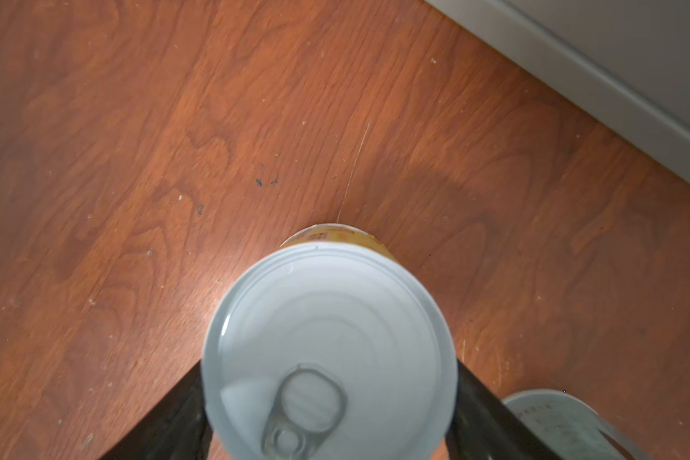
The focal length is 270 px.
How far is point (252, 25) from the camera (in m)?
0.14
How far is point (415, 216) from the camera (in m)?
0.14
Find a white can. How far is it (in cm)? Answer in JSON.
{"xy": [556, 415], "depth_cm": 12.3}
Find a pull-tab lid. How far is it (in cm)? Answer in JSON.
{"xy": [330, 361], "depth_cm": 7.7}
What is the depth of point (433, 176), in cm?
13.6
